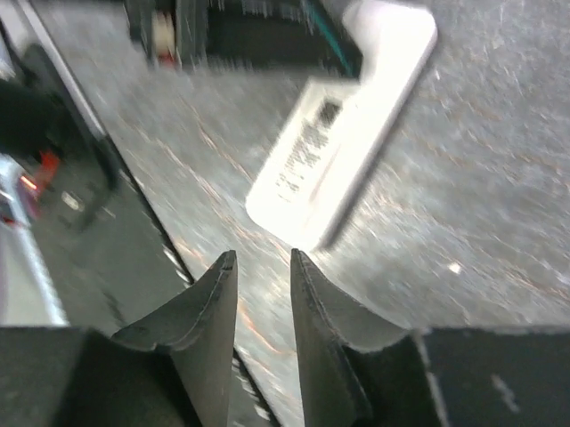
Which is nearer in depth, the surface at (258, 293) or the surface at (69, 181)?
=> the surface at (258, 293)
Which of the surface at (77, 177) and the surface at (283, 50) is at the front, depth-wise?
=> the surface at (283, 50)
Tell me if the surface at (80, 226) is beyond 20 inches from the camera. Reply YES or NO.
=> NO
